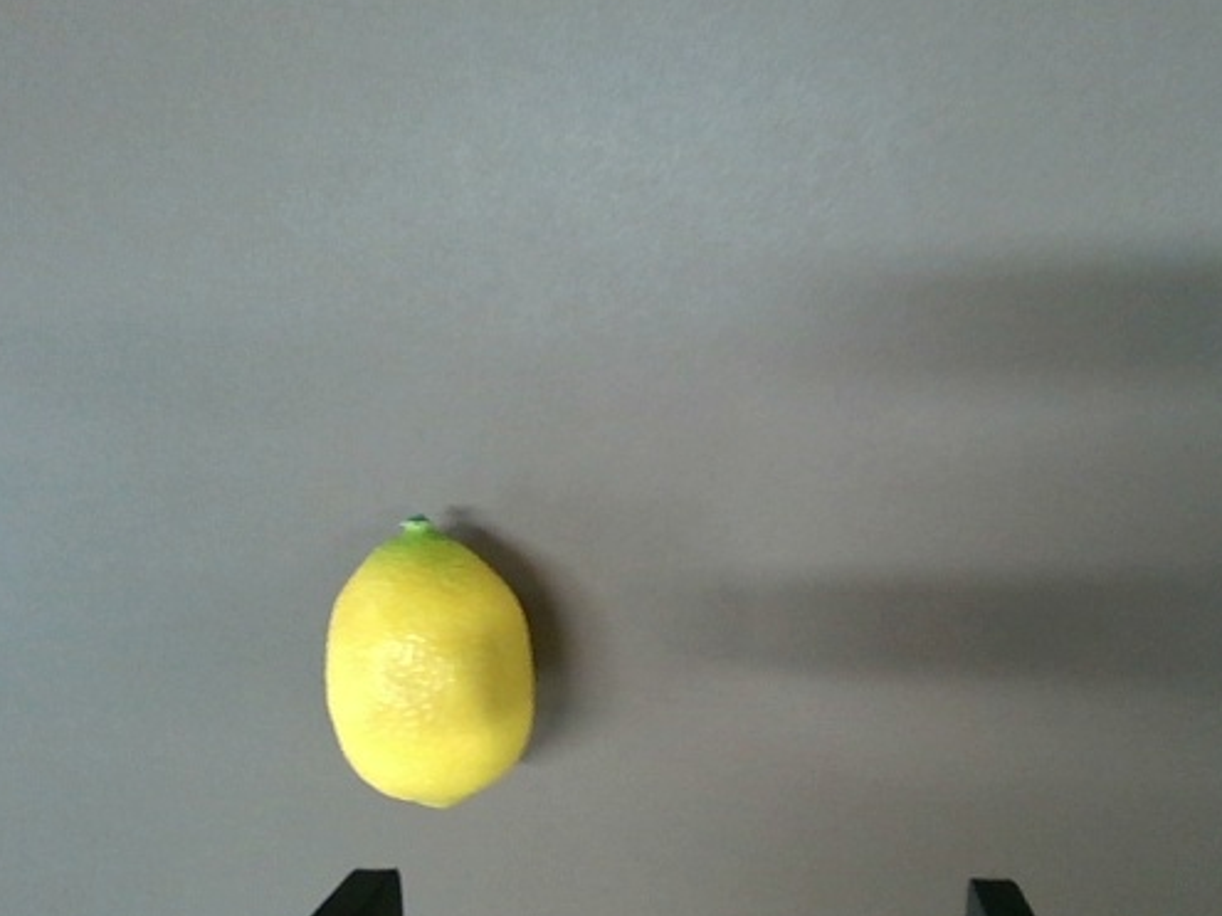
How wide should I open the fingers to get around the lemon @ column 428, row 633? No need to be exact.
7 cm
